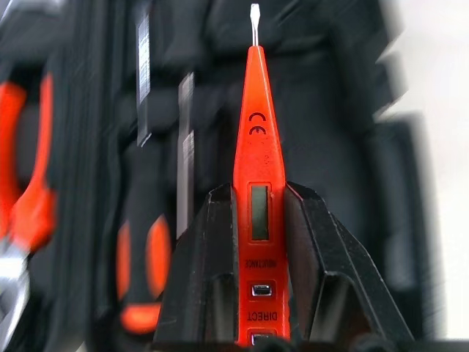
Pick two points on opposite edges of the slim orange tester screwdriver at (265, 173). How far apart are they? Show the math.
Physical size ≈ 1.6 cm
Edge pixels: (233, 175), (284, 173)
Size in the image = sqrt((284 - 233)^2 + (175 - 173)^2) = 51 px
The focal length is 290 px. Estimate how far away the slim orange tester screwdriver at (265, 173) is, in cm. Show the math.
Distance from the camera = focal length * physical size / size in the image = 290 * 1.6 / 51 = 9.1 cm
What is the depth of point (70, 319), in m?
0.124
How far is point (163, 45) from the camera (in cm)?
15.1
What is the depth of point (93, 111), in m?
0.138
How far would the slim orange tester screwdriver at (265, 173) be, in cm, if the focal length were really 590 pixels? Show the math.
Distance from the camera = focal length * physical size / size in the image = 590 * 1.6 / 51 = 18.5 cm
